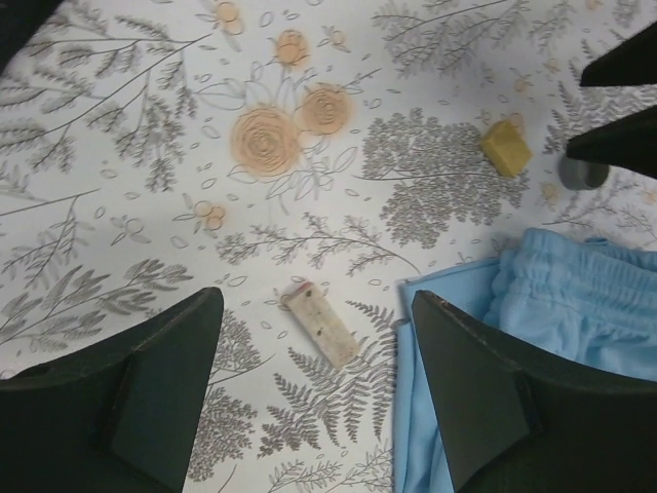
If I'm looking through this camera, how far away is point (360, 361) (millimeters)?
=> 263mm
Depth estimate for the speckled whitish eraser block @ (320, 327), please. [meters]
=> 0.239m
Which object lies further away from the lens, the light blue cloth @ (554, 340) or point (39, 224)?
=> The light blue cloth @ (554, 340)
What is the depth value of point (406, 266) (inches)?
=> 10.5in
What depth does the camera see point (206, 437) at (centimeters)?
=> 23.7cm
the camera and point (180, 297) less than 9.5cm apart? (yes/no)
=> No
